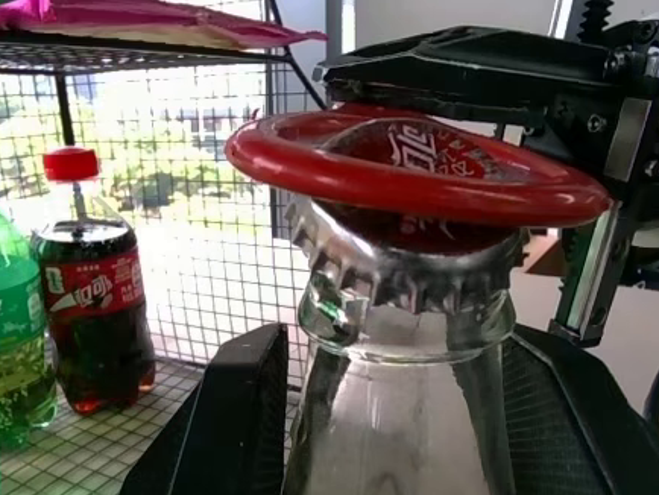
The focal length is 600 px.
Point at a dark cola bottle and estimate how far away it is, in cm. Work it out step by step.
Position in the image: (87, 254)
Endpoints: (67, 147), (114, 407)
Span in the image = sqrt((114 - 67)^2 + (407 - 147)^2) = 264 px
True span ≈ 15.4 cm
Distance from the camera = focal length * true span / span in the image = 600 * 15.4 / 264 = 35.0 cm
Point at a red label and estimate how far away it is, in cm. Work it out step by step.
Position in the image: (104, 286)
Endpoints: (45, 293), (142, 278)
Span in the image = sqrt((142 - 45)^2 + (293 - 278)^2) = 98 px
True span ≈ 5.4 cm
Distance from the camera = focal length * true span / span in the image = 600 * 5.4 / 98 = 33.1 cm
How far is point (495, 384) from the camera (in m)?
0.083
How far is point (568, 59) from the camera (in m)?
0.125
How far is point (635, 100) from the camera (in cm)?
12.9
